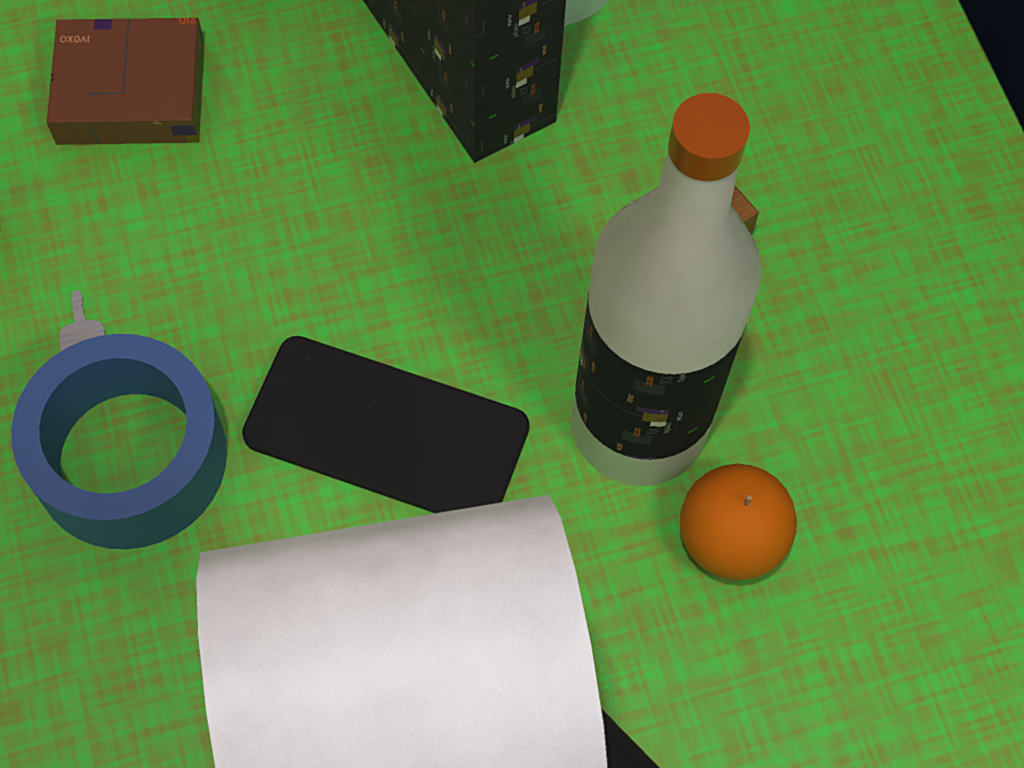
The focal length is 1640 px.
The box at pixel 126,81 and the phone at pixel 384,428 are 0.264 m apart.
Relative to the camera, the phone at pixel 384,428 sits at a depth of 0.896 m.
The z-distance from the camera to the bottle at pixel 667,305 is 0.712 m.
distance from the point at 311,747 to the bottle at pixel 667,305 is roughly 0.298 m
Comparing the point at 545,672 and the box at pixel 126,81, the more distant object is the box at pixel 126,81.
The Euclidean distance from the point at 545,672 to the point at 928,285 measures 0.534 m.
